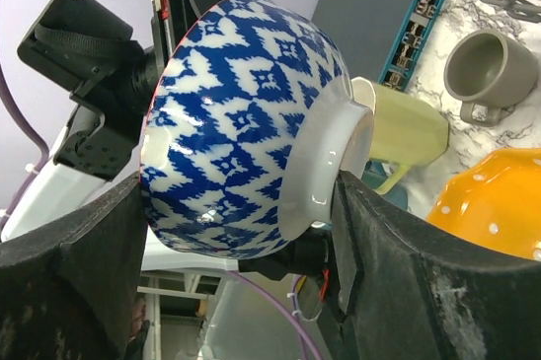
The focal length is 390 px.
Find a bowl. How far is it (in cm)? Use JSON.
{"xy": [255, 124], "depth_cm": 11.8}
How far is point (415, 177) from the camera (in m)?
0.453
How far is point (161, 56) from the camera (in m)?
0.248
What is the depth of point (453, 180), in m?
0.321
